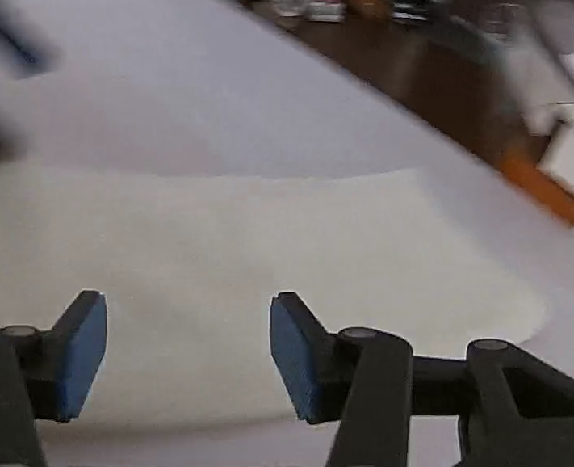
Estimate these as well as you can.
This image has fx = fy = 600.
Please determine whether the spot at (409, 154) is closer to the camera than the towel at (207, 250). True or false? False
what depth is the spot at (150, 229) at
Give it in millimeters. 272 mm
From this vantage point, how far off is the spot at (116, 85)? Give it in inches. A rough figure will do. 14 in
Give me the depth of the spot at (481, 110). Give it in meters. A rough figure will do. 2.49 m
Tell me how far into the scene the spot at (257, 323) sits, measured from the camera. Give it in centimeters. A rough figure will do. 25 cm
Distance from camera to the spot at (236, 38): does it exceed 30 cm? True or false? True
